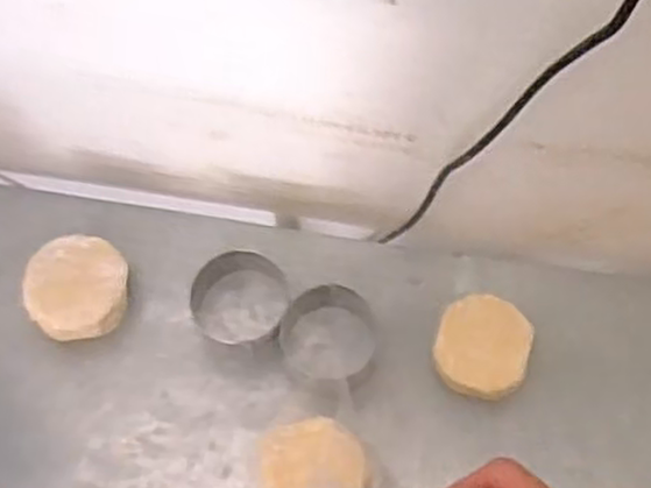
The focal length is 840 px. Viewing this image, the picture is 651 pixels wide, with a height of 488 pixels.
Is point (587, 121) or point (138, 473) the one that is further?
point (138, 473)

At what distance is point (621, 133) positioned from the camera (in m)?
0.595

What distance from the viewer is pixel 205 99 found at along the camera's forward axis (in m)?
0.661

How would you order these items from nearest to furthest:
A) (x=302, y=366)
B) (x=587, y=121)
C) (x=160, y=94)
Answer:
(x=587, y=121) < (x=160, y=94) < (x=302, y=366)

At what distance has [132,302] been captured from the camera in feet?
2.477

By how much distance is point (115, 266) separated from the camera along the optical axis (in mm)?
721

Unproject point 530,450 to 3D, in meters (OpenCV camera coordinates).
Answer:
(0.168, 0.168, 0.691)

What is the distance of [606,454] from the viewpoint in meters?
0.686

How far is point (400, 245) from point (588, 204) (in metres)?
0.176

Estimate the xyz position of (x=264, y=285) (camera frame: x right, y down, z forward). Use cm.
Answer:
(-5.4, 3.7, 75.9)

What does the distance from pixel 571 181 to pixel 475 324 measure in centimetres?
14.3

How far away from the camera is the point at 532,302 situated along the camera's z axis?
73.3cm

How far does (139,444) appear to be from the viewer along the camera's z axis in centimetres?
70.2

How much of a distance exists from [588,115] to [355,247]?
0.261 meters

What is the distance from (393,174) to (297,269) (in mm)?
130

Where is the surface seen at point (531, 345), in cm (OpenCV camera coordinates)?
(17.5, 8.6, 71.2)

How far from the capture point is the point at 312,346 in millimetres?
743

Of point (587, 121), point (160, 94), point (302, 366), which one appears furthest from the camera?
point (302, 366)

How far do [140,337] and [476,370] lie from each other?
0.946ft

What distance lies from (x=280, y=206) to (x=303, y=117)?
0.143 meters

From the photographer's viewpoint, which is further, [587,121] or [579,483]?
[579,483]

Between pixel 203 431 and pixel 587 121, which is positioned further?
pixel 203 431

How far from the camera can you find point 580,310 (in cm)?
73.0
